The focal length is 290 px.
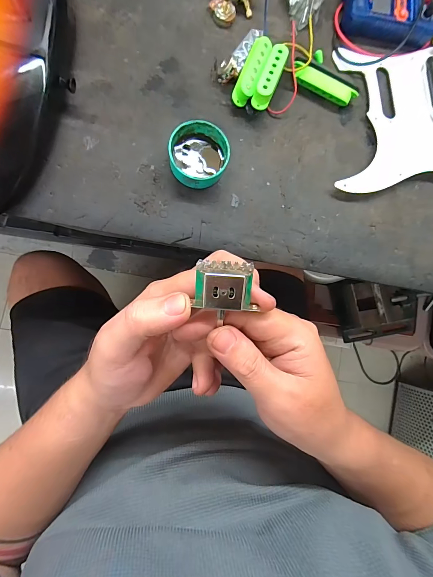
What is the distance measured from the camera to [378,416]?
1134 millimetres

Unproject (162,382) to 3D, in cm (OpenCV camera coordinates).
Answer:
(-4.6, 8.2, 25.5)

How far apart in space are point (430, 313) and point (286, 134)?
65.7 cm

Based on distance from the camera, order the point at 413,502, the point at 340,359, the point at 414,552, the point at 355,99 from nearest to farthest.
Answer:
the point at 414,552
the point at 413,502
the point at 355,99
the point at 340,359

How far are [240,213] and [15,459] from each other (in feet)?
1.016

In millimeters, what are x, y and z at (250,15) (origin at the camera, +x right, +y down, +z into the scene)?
(40, -315, 340)

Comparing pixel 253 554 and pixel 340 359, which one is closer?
pixel 253 554

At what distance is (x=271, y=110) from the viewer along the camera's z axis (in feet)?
1.105

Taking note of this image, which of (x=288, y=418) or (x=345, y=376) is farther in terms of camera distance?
(x=345, y=376)

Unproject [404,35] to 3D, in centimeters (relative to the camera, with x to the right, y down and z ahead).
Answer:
(22.1, -29.7, 34.5)

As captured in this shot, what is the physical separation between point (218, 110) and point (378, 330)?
0.609 meters

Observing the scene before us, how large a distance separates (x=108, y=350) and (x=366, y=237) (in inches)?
12.04

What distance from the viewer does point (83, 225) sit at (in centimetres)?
30.4

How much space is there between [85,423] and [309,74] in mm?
420

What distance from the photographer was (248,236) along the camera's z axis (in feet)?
1.063

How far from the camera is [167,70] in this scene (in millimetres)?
325

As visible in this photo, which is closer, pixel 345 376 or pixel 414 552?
pixel 414 552

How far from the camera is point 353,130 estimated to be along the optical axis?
34.8cm

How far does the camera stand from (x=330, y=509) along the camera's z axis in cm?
25.3

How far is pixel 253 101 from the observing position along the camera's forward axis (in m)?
0.313

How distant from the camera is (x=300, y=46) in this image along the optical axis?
344mm

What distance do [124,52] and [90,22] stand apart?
47 millimetres

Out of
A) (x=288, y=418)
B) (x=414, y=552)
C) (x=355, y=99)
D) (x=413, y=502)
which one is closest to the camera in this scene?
(x=288, y=418)
